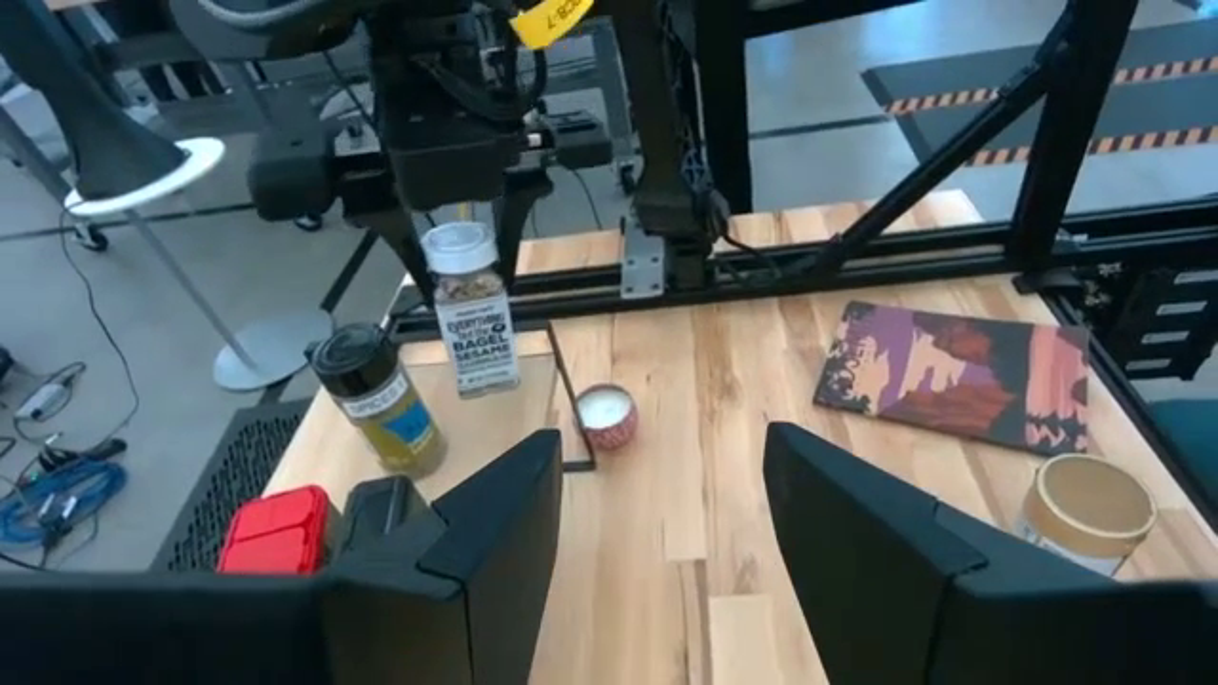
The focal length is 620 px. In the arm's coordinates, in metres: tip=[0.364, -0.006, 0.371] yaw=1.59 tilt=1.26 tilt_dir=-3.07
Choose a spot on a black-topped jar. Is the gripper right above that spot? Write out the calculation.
Black-topped jar: at (356, 368)
Spot straight below the gripper: below the image
Gap right in the image ≈ -0.177 m
Gap up in the image ≈ 0.190 m
Image right, in the arm's axes = (cos(yaw), sin(yaw)) = (cos(1.59), sin(1.59)) = (-0.019, 1.000)
Image up, in the arm's axes = (-sin(yaw), cos(yaw)) = (-1.000, -0.019)
Move = gap right · image right + gap up · image up = -0.177 · (-0.019, 1.000) + 0.190 · (-1.000, -0.019) = (-0.187, -0.181) m
Goal = tip + move = (0.364, -0.006) + (-0.187, -0.181) = (0.177, -0.187) m
Distance to move = √((-0.187)² + (-0.181)²) = 0.260 m
Lined up (within 0.02 m)? 0.260 ≥ 0.02, so no
